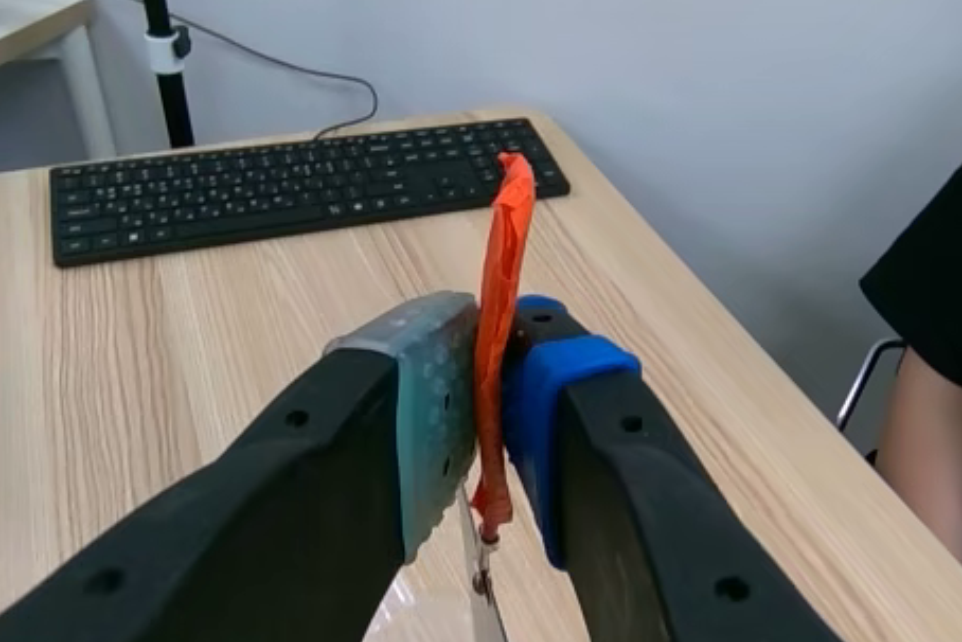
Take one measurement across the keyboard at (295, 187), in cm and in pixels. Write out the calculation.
Real size ~ 41.1 cm
Edges: (51, 218), (549, 156)
Size in pixels = sqrt((549 - 51)**2 + (218 - 156)**2) = 502 px
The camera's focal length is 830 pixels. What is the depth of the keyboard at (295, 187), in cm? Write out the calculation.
Depth = focal length * real size / size in pixels = 830 * 41.1 / 502 = 68.0 cm
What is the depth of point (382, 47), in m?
0.871
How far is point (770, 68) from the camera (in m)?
0.793
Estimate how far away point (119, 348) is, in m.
0.556
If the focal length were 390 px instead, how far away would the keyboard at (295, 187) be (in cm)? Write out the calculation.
Depth = focal length * real size / size in pixels = 390 * 41.1 / 502 = 31.9 cm
